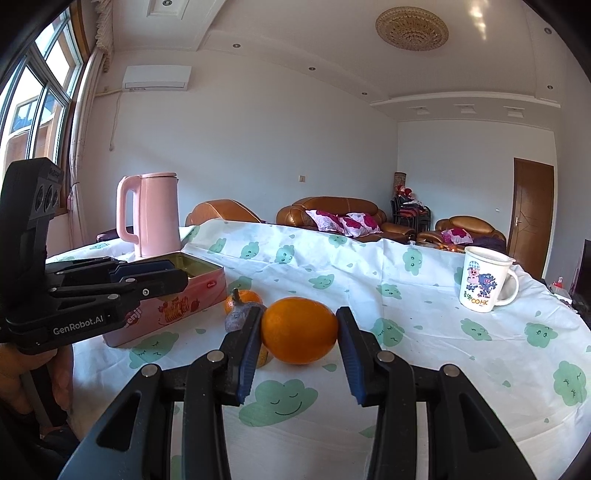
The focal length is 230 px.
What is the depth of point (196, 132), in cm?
212.7
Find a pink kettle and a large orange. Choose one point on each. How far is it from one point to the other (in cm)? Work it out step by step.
Pink kettle: pixel (154, 235), depth ~ 48.9 cm
Large orange: pixel (298, 329), depth ~ 9.8 cm
Offset across the image ~ 37.1 cm
Depth offset = 48.9 - 9.8 = 39.1 cm
Straight-line distance = sqrt(offset across the image**2 + depth offset**2) = sqrt(37.1**2 + 39.1**2) = 53.9 cm
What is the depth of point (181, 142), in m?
2.07
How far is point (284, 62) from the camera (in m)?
2.35
